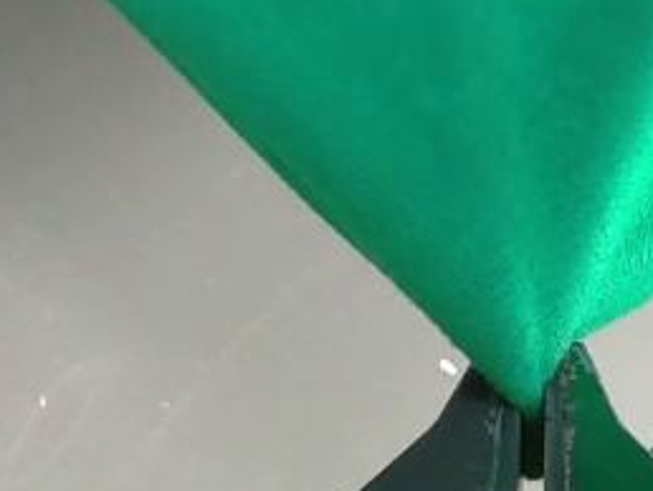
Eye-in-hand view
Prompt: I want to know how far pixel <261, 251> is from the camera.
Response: About 266 mm

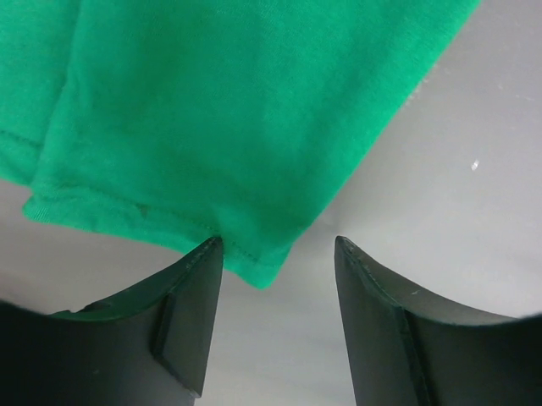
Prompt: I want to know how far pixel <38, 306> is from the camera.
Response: About 195 mm

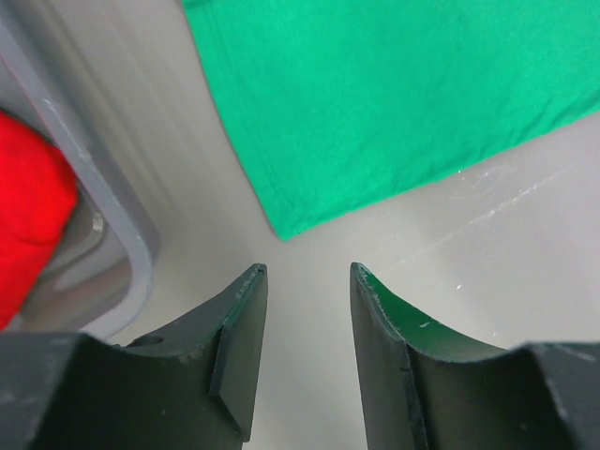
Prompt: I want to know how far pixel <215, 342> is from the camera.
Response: About 75 mm

